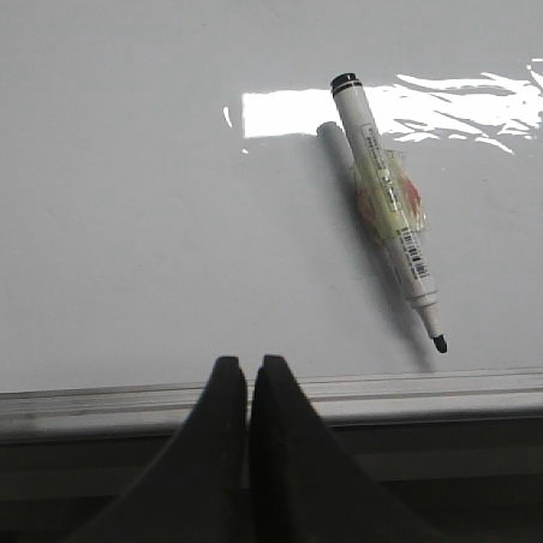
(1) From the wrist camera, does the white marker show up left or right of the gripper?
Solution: right
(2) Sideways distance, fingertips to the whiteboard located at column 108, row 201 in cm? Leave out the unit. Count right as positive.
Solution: -6.7
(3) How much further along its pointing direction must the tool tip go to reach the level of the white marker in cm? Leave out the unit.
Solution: 15.7
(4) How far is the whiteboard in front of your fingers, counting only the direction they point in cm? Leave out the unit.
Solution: 18.5
